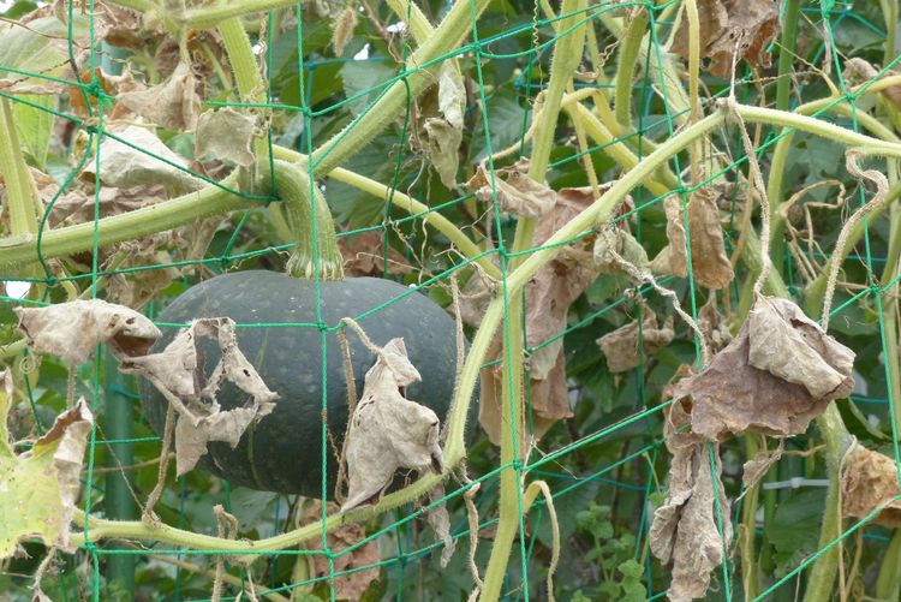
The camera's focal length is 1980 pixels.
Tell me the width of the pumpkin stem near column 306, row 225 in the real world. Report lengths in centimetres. 2.2
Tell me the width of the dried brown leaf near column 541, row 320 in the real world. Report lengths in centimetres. 6.6
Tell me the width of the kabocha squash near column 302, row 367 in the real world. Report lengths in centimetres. 17.1
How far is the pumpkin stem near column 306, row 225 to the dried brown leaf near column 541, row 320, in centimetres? 19.1
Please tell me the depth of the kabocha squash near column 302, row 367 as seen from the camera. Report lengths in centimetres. 104.3
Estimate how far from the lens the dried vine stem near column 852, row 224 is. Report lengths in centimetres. 104.7
